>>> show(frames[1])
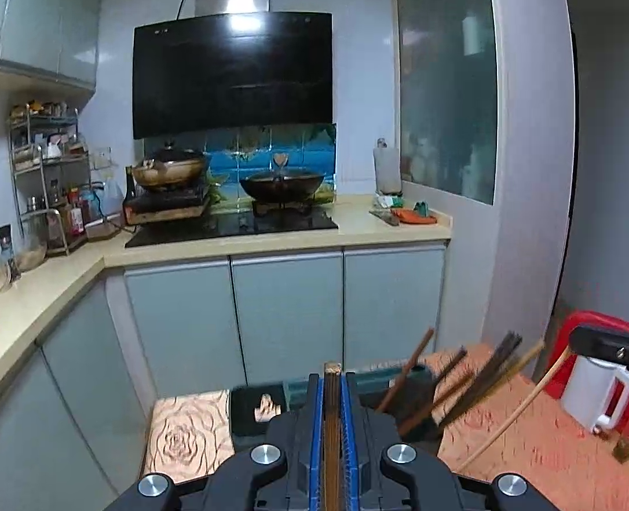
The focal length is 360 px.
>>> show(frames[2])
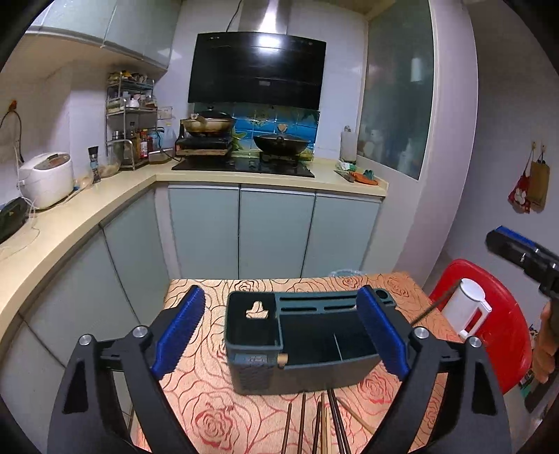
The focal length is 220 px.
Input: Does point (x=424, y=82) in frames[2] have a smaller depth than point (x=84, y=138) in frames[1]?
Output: Yes
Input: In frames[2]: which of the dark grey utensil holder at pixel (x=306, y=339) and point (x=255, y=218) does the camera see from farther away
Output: point (x=255, y=218)
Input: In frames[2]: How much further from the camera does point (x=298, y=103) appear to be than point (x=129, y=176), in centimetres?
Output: 34
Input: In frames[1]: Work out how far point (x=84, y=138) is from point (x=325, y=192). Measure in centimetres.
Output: 119
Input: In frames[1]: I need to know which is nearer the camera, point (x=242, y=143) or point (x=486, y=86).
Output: point (x=486, y=86)
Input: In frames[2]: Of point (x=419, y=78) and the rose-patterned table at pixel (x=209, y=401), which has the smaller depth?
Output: rose-patterned table at pixel (x=209, y=401)
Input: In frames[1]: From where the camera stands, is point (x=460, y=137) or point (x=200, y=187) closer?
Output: point (x=460, y=137)
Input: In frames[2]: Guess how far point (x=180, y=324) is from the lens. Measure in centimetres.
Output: 8
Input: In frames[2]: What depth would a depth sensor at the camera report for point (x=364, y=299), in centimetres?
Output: 10
